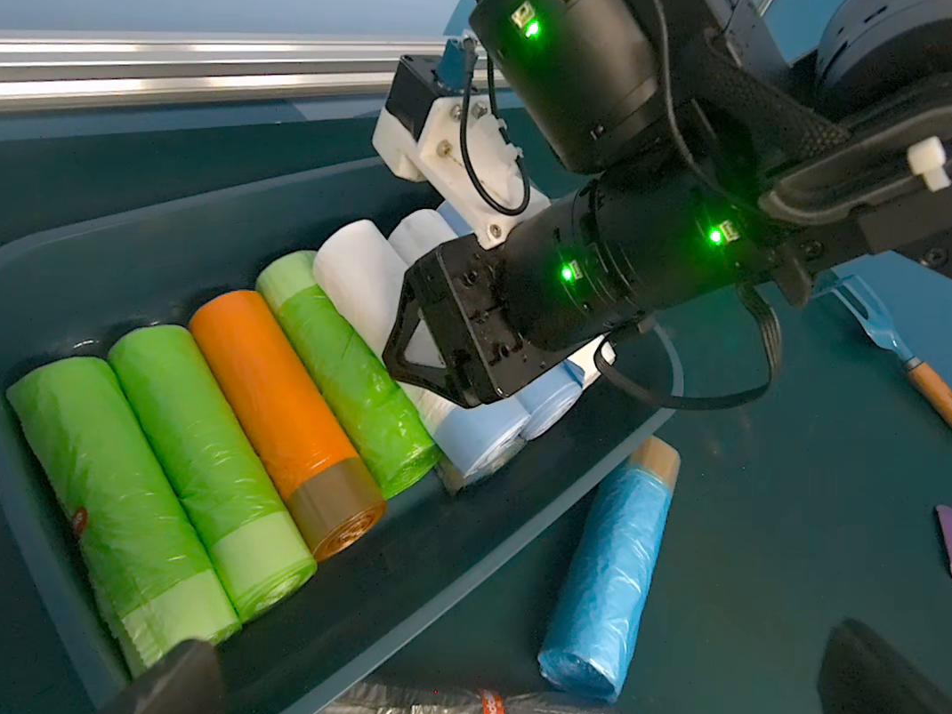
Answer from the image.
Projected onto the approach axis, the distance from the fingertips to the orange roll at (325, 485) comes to sixteen centimetres.
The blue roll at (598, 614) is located twenty-four centimetres from the end effector's fingertips.
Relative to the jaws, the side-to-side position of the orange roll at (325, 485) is nine centimetres to the left.
